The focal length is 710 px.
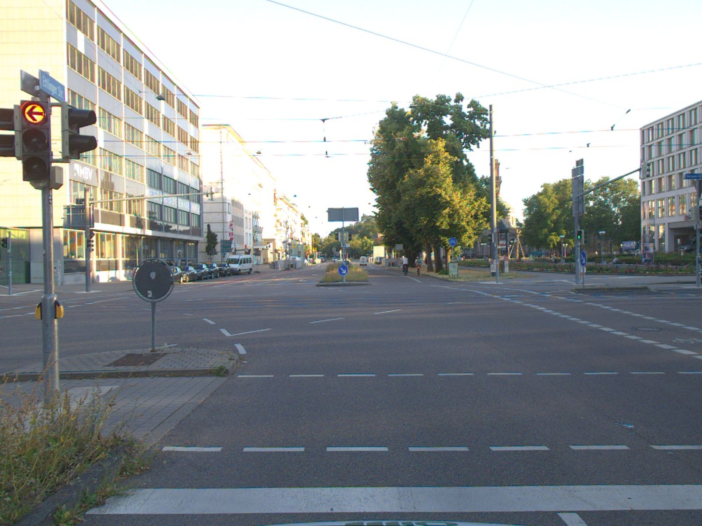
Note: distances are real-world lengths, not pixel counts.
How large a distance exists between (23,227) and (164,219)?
27.8 m

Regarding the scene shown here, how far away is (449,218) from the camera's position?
6053 centimetres

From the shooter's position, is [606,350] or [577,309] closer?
[606,350]

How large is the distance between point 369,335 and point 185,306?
1167 cm

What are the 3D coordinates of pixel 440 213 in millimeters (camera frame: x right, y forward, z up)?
(7346, 57730, 3884)

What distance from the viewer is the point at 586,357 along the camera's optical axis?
11480 mm

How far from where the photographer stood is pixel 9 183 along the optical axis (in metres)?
52.8

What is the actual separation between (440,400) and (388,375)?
184 cm

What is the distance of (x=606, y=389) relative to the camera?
342 inches

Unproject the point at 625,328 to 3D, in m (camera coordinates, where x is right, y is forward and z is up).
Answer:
(6.01, 15.43, -1.36)

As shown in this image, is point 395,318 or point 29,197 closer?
point 395,318

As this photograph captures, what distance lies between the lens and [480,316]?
18.5 meters

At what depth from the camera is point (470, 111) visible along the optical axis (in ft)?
221

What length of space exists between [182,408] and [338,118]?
14761 mm

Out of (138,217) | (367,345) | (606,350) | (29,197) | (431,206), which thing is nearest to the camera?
(606,350)

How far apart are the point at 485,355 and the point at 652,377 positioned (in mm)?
2868

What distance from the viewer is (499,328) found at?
52.1 feet

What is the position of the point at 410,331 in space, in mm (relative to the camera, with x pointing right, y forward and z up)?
(1275, 15340, -1413)

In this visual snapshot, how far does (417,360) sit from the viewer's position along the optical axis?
11.2 metres

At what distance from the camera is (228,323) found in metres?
17.4

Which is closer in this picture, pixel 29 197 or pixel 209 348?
pixel 209 348

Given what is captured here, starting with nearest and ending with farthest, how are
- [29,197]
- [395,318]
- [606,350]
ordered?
[606,350] < [395,318] < [29,197]

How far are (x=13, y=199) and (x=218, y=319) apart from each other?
134ft
